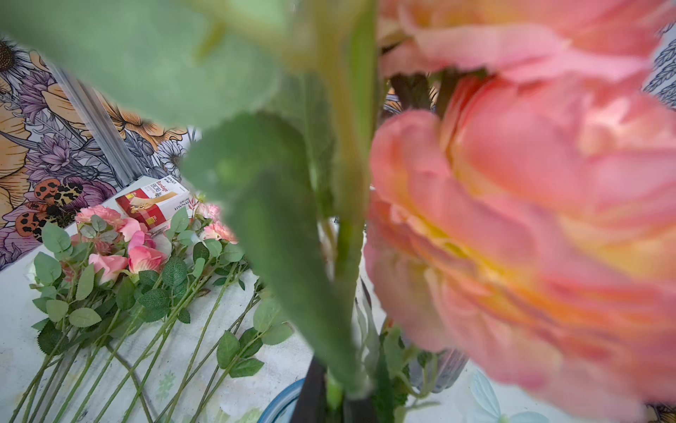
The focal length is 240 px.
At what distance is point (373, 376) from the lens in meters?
0.074

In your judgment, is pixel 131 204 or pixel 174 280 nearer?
pixel 174 280

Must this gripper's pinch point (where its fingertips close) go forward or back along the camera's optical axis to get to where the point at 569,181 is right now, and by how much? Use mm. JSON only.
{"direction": "back", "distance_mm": 53}

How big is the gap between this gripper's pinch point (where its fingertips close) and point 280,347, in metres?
0.342

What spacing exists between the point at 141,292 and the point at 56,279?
14.5cm

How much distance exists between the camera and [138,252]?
1.443 ft

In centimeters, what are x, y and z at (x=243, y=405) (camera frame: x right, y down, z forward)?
(-12.5, 24.3, 33.5)

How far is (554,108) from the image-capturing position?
1.68 inches

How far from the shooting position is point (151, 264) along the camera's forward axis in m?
0.447

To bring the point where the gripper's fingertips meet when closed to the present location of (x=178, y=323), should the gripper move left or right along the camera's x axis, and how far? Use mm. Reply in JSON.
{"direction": "left", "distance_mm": 267}

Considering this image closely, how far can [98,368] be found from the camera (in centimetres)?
35.5

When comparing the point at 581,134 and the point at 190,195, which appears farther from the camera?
the point at 190,195

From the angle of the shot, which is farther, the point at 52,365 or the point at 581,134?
the point at 52,365

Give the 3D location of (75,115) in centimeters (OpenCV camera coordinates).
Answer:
(-61.8, -23.8, 56.8)

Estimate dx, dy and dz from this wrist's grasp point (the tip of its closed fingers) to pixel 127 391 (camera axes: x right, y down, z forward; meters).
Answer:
(-0.294, 0.177, 0.244)

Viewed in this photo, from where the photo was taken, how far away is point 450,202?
5.2cm

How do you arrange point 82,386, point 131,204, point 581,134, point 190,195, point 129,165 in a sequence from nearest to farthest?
1. point 581,134
2. point 82,386
3. point 131,204
4. point 190,195
5. point 129,165

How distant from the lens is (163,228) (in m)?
0.549

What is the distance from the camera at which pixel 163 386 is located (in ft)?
1.130

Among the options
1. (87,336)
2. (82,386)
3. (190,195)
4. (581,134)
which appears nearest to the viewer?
(581,134)

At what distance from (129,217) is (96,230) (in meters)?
0.058

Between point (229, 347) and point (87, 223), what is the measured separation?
362 mm

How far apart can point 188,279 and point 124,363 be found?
138 mm

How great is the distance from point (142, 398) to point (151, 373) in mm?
30

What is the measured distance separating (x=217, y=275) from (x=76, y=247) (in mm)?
248

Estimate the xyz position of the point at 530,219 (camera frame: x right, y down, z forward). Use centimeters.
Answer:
(3.7, 0.0, 4.4)

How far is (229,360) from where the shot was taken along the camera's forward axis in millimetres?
364
